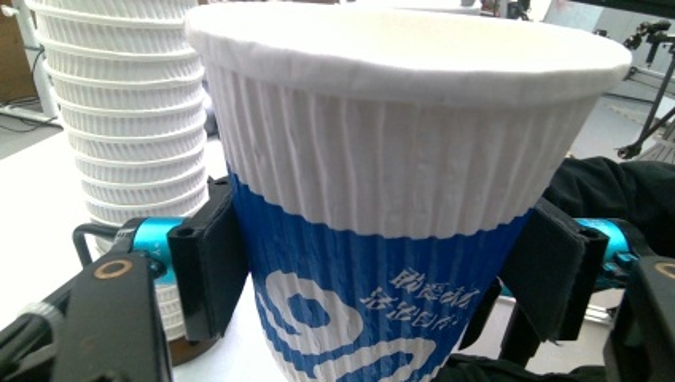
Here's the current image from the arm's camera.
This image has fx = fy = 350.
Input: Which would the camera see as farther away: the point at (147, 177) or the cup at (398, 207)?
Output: The point at (147, 177)
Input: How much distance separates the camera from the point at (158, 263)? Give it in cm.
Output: Approximately 7.6 cm
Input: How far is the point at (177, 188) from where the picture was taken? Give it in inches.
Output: Approximately 8.5 in
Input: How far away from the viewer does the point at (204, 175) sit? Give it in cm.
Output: Approximately 23.8 cm
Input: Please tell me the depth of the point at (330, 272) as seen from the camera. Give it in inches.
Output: Approximately 2.6 in
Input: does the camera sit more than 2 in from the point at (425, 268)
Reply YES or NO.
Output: YES
